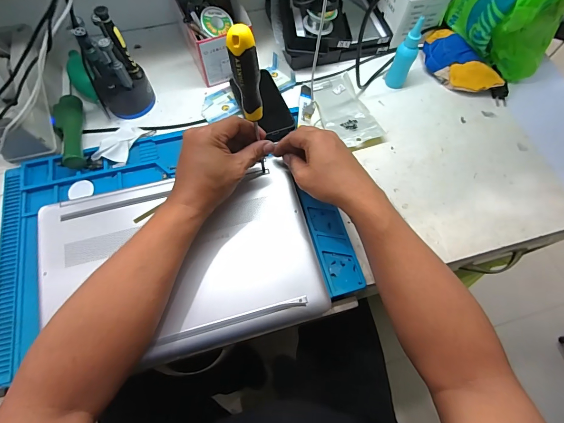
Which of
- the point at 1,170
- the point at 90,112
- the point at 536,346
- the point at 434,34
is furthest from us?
the point at 536,346

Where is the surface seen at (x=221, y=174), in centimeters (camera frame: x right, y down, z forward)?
(-7.2, -4.5, 38.0)

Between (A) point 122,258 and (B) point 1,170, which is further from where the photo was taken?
(B) point 1,170

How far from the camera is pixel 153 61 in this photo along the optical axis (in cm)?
60.9

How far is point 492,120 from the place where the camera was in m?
0.559

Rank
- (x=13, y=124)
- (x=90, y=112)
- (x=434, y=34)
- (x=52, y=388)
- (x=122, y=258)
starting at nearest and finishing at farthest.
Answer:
(x=52, y=388) < (x=122, y=258) < (x=13, y=124) < (x=90, y=112) < (x=434, y=34)

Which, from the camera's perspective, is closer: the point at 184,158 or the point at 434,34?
the point at 184,158

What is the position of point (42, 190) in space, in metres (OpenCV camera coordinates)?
(-0.371, -0.033, 0.492)

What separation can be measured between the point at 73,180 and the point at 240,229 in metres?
0.280

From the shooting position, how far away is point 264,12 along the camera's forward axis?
0.657m

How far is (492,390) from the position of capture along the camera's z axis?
0.292 m

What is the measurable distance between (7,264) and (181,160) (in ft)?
0.988

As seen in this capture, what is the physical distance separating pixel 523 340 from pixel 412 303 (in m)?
1.217

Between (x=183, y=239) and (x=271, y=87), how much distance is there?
0.332 m

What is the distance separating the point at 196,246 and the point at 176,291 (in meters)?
0.063

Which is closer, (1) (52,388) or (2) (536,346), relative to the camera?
(1) (52,388)

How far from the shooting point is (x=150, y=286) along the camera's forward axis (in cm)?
34.1

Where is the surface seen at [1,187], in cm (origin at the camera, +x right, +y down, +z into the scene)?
(-43.7, -3.7, 49.4)

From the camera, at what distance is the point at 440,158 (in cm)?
52.9

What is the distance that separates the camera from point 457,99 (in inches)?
23.03

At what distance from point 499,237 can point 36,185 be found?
70.9cm

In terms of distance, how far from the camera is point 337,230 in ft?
1.542

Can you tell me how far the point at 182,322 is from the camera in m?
0.398
